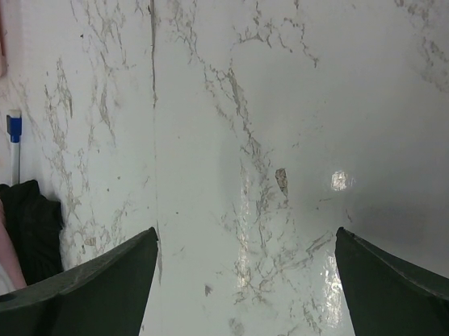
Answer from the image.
Q: the cloth at <33, 217> less than 70 centimetres from the end effector fingertips
A: Yes.
